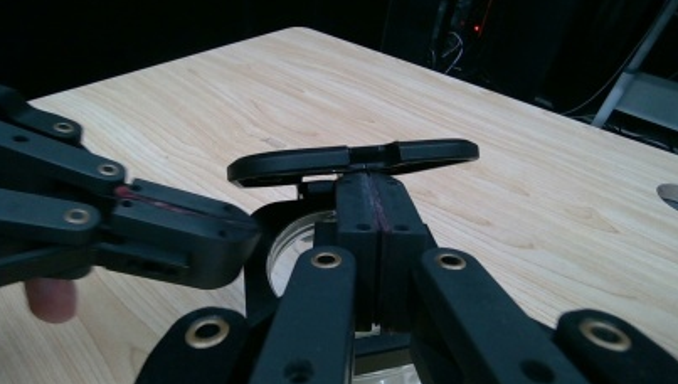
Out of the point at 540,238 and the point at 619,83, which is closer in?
point at 540,238
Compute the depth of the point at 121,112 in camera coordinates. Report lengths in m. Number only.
0.366
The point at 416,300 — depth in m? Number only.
0.074
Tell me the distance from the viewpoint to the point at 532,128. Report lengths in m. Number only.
0.393
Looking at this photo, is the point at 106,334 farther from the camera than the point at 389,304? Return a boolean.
true
